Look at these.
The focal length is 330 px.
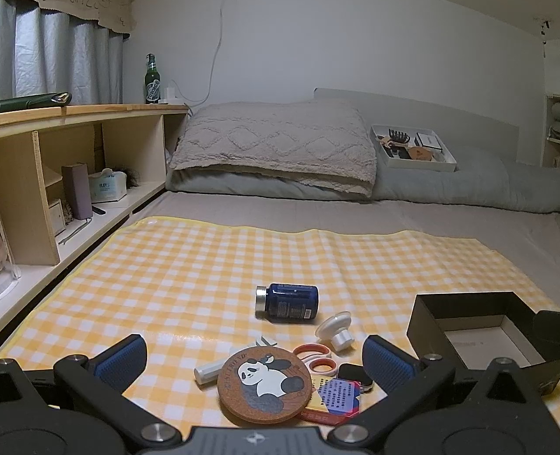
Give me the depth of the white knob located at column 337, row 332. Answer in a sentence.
The range from the camera to the white knob located at column 337, row 332 is 0.41 m.
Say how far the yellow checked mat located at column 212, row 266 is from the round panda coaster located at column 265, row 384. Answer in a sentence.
distance from the yellow checked mat located at column 212, row 266 to the round panda coaster located at column 265, row 384 is roughly 0.34 m
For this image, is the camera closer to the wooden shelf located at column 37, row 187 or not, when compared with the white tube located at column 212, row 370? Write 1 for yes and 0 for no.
0
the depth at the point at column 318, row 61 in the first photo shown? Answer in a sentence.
The camera is separated from the point at column 318, row 61 in the first photo shown by 1.33 m.
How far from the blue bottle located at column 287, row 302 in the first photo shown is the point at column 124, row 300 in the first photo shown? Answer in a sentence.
The distance from the point at column 124, row 300 in the first photo shown to the blue bottle located at column 287, row 302 in the first photo shown is 0.25 m.
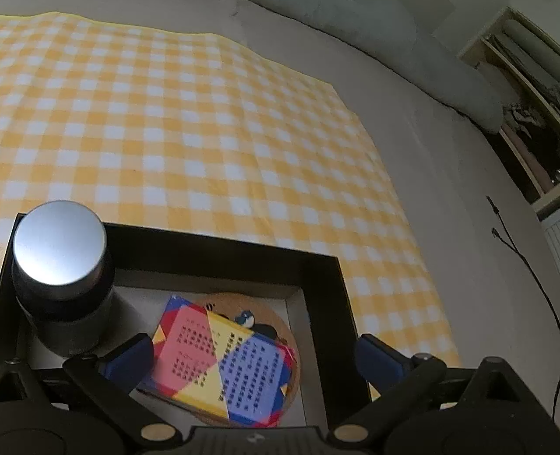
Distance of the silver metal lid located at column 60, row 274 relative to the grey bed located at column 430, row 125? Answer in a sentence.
From the grey bed located at column 430, row 125 to the silver metal lid located at column 60, row 274 it is 0.92 m.
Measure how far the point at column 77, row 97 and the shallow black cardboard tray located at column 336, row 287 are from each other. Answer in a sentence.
The distance separating the point at column 77, row 97 and the shallow black cardboard tray located at column 336, row 287 is roughly 0.30 m.
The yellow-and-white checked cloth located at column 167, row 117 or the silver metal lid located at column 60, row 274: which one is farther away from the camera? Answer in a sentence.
Comparing how far the yellow-and-white checked cloth located at column 167, row 117 and the silver metal lid located at column 60, row 274 are from the camera, the farther is the yellow-and-white checked cloth.
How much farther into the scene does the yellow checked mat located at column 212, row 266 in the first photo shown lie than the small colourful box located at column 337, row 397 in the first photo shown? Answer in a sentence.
The range offset of the yellow checked mat located at column 212, row 266 in the first photo shown beyond the small colourful box located at column 337, row 397 in the first photo shown is 0.31 m.
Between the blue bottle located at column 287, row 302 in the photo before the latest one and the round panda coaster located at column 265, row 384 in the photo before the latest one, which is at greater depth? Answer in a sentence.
Of the pair the blue bottle located at column 287, row 302 in the photo before the latest one and the round panda coaster located at column 265, row 384 in the photo before the latest one, the one farther out is the blue bottle.
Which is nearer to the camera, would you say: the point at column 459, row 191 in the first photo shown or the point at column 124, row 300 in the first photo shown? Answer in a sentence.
Of the point at column 459, row 191 in the first photo shown and the point at column 124, row 300 in the first photo shown, the one in front from the camera's view is the point at column 124, row 300 in the first photo shown.
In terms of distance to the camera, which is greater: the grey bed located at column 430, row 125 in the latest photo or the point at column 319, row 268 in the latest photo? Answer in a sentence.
Depth comparison of the grey bed located at column 430, row 125 in the latest photo and the point at column 319, row 268 in the latest photo: the farther is the grey bed located at column 430, row 125 in the latest photo.
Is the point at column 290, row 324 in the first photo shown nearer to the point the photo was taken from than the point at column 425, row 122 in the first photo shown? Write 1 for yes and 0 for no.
1
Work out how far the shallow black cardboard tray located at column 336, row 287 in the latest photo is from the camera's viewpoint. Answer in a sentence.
Along the camera's viewing axis, the shallow black cardboard tray located at column 336, row 287 in the latest photo is 0.22 m out.
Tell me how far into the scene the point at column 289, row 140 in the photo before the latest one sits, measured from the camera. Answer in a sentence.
Looking through the camera, the point at column 289, row 140 in the photo before the latest one is about 1.09 m away.
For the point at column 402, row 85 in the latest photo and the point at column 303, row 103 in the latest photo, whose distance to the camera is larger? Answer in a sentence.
When the point at column 402, row 85 in the latest photo and the point at column 303, row 103 in the latest photo are compared by camera distance, the farther is the point at column 402, row 85 in the latest photo.
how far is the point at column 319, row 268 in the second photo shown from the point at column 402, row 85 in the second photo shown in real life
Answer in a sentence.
The distance separating the point at column 402, row 85 in the second photo shown and the point at column 319, row 268 in the second photo shown is roughly 0.90 m.
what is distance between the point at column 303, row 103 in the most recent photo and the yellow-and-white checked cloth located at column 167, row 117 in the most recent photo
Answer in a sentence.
The point at column 303, row 103 in the most recent photo and the yellow-and-white checked cloth located at column 167, row 117 in the most recent photo are 0.24 m apart.
